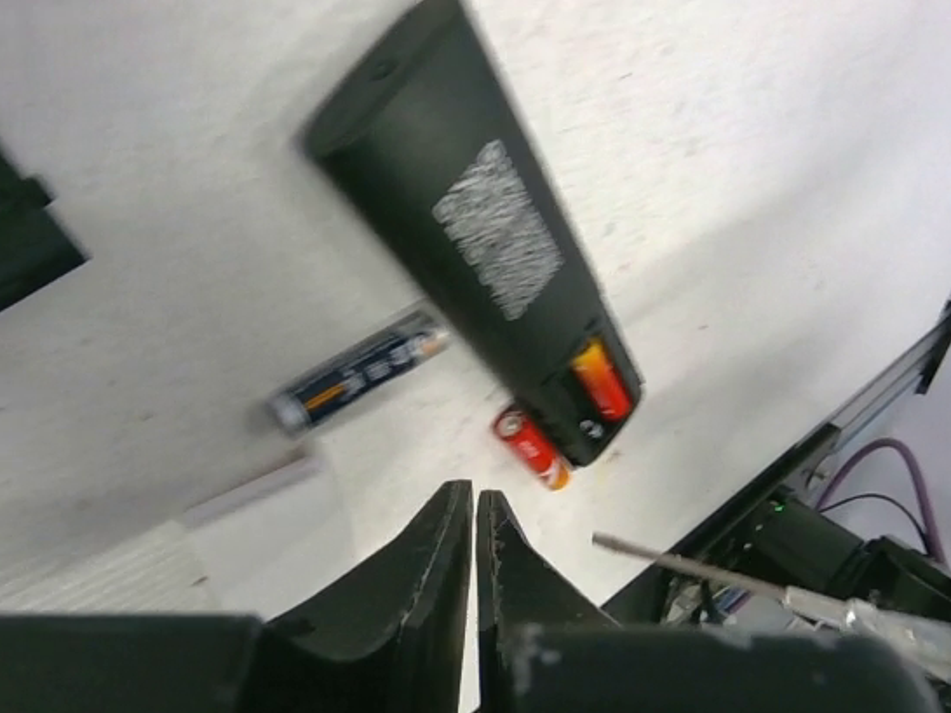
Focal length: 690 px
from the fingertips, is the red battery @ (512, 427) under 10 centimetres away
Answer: yes
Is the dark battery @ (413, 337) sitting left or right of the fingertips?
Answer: Going by the photo, left.
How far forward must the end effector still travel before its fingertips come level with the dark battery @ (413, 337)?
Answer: The dark battery @ (413, 337) is 3.3 centimetres ahead.
